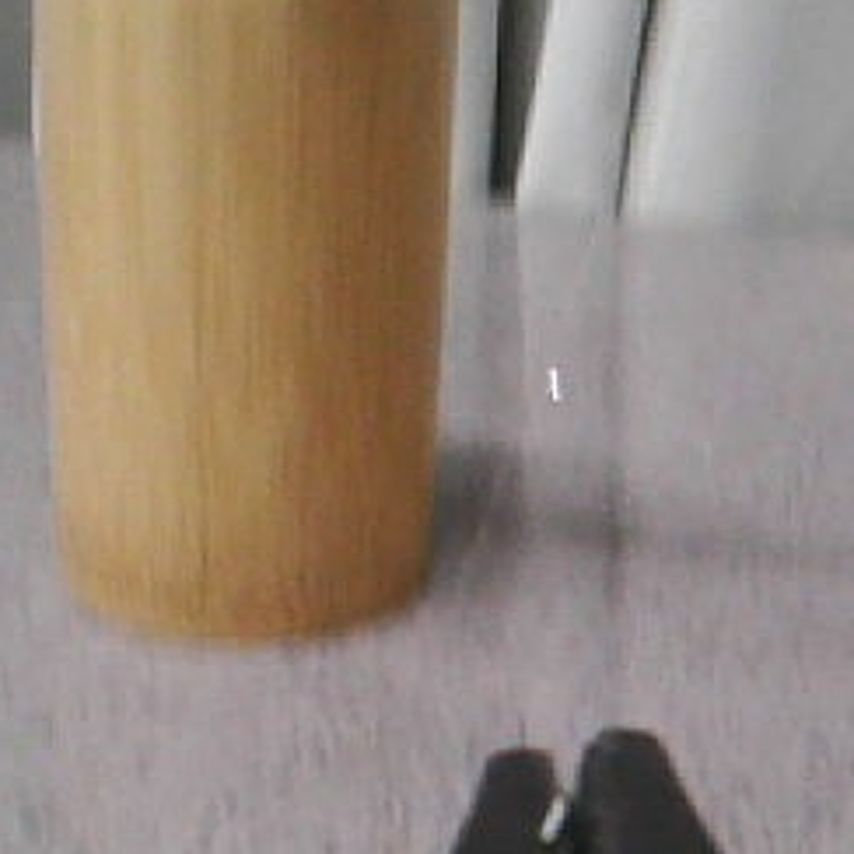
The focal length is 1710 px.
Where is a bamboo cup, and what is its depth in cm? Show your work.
Pixel: (243, 92)
Edges: (47, 274), (442, 274)
Apparent size = 442 - 47 = 395 px
Real size: about 7.5 cm
Distance = focal length * real size / apparent size = 1710 * 7.5 / 395 = 32.5 cm
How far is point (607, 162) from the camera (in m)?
0.688
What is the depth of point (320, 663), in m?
0.345
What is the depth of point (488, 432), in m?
0.468
